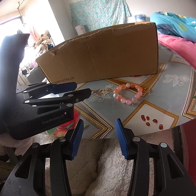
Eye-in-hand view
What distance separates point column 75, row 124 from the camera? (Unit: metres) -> 0.149
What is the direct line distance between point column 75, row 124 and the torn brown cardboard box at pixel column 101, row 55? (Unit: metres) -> 0.139
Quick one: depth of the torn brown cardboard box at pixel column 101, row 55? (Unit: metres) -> 0.171
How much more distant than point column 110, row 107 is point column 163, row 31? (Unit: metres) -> 0.166
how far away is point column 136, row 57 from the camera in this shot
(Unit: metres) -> 0.158
